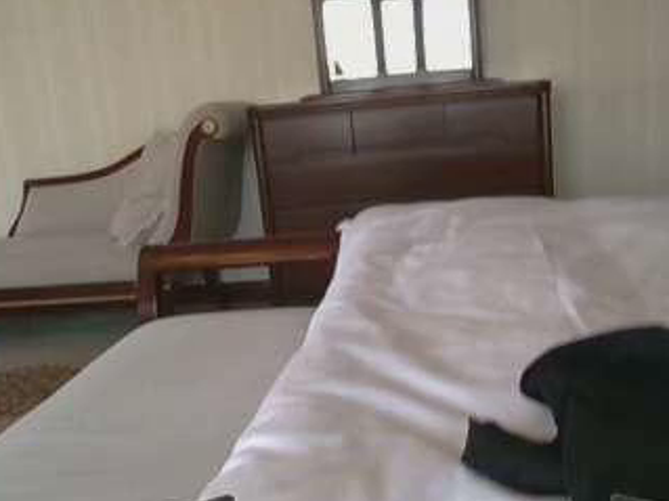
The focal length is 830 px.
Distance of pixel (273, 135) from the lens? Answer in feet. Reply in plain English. About 10.7 ft.
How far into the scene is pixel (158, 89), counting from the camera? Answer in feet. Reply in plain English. It's about 12.4 ft away.
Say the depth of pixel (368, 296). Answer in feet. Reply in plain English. Estimated at 3.5 ft.
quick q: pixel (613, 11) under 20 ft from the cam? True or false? true
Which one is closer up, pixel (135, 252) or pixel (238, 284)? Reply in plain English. Pixel (135, 252) is in front.
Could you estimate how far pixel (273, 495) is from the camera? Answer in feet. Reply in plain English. 1.7 ft.
